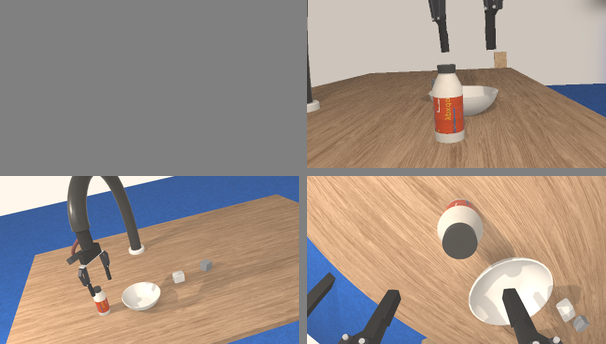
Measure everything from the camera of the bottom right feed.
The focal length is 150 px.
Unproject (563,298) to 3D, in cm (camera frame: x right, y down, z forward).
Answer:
(27.3, 9.7, 32.1)

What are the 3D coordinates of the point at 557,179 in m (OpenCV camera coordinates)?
(0.169, -0.134, 0.196)

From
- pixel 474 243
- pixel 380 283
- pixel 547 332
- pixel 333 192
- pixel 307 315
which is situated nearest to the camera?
pixel 474 243

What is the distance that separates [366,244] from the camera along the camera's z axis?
0.265 meters

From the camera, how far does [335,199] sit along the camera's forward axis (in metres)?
0.218

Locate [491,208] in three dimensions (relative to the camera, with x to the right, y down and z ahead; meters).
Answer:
(0.055, -0.080, 0.230)

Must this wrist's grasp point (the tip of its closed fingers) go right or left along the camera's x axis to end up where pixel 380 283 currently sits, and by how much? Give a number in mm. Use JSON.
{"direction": "left", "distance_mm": 162}

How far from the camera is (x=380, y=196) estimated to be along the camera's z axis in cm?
22.1

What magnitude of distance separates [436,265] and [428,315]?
14.4 cm

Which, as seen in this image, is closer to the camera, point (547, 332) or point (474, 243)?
point (474, 243)

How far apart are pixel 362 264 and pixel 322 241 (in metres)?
0.127

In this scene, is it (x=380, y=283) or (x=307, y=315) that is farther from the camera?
(x=307, y=315)

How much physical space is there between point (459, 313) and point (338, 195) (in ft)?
1.189

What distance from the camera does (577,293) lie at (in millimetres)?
315

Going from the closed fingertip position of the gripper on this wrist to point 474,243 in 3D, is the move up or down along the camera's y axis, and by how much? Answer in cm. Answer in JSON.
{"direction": "up", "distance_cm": 4.5}

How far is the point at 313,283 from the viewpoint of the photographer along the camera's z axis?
4.223 feet

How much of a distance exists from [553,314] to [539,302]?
14.3 cm

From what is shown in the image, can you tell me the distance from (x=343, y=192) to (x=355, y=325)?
202.8 cm

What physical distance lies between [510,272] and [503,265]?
2.4cm

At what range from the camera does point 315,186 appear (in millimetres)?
200

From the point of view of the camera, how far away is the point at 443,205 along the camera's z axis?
9.03 inches

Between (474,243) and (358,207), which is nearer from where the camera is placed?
(474,243)

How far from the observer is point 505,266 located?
27.4 cm

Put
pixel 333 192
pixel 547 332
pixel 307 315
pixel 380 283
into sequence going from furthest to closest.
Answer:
pixel 307 315 > pixel 547 332 > pixel 380 283 > pixel 333 192

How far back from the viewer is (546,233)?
0.244 metres

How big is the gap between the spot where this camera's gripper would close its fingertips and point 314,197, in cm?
35.1

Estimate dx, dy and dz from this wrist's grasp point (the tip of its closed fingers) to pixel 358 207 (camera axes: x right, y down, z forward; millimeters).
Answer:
(-172, -125, 99)
